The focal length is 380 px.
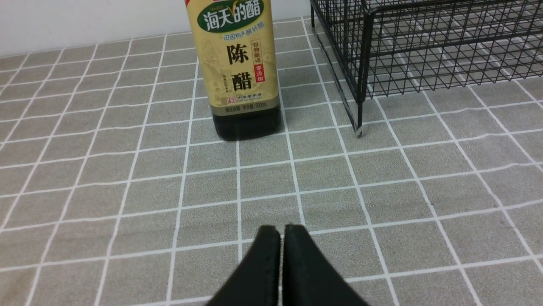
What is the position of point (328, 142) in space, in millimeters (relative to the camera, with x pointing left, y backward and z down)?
(-51, -354, -14)

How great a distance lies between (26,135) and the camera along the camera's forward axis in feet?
1.302

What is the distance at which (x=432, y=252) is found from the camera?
0.862 ft

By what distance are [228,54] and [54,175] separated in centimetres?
19.5

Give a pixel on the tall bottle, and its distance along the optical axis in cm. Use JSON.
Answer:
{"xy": [242, 64], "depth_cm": 31.8}

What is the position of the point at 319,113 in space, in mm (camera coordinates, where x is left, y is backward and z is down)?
(-46, -387, -45)

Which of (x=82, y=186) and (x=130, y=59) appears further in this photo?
(x=130, y=59)

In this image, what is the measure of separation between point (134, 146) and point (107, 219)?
0.088 metres

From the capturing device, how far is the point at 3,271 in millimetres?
278

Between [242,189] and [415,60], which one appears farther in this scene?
[415,60]

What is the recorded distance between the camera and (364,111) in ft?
1.259

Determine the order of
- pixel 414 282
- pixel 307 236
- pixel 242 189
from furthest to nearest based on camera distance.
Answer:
1. pixel 242 189
2. pixel 414 282
3. pixel 307 236

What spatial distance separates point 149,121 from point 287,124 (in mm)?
144

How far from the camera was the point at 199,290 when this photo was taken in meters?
0.255

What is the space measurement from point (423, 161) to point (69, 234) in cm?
29.2

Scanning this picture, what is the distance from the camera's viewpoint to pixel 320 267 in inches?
3.49

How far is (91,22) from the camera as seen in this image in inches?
20.73

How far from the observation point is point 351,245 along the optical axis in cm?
27.1
